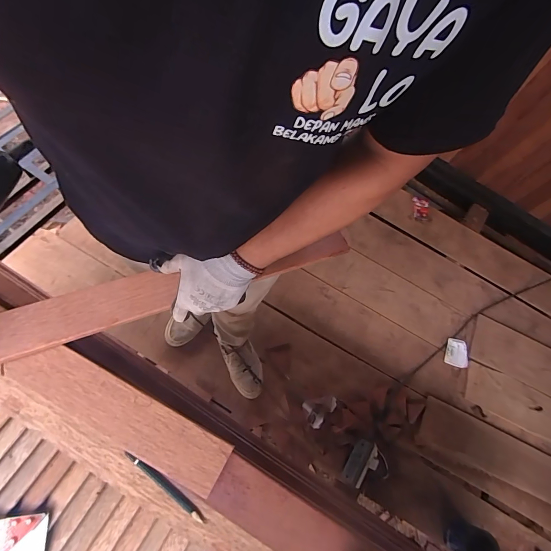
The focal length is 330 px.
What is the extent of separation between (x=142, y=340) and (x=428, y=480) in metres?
1.07

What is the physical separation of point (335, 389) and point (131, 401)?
0.86 metres

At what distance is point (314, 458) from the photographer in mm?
1061

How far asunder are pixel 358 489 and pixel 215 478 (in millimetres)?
824

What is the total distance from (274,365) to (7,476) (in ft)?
2.77

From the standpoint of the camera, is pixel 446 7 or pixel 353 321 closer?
pixel 446 7

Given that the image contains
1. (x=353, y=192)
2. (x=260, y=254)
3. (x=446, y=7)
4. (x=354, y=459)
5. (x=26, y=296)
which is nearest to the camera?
(x=446, y=7)

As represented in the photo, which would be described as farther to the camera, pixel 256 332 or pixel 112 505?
pixel 256 332

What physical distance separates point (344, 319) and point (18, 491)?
1031mm

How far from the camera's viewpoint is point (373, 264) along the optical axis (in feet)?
4.38

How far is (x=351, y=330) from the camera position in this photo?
1.24 meters

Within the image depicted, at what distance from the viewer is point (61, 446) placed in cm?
42.1

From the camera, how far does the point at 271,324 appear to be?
1236mm

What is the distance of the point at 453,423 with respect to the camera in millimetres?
1145

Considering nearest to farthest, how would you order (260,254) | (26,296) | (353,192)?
(353,192) < (260,254) < (26,296)

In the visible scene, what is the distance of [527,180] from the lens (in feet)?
4.06

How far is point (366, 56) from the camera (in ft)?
0.53

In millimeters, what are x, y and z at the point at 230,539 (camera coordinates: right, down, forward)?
(-56, 328, 411)

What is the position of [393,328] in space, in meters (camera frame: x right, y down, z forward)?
(0.453, 0.203, 1.251)

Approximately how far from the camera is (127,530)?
1.349 ft

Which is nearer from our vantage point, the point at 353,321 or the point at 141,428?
the point at 141,428

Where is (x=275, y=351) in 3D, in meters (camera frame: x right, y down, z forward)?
(0.003, 0.277, 1.202)

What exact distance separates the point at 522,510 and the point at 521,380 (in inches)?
16.55
